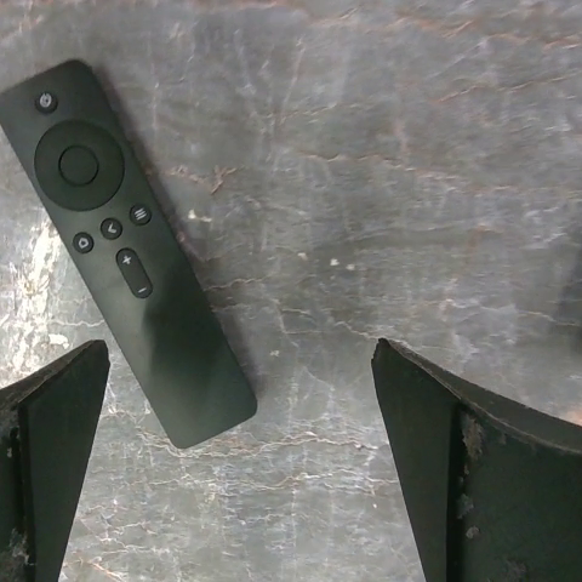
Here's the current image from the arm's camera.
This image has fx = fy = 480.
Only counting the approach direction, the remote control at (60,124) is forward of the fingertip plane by 7 cm.
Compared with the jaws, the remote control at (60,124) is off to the left.
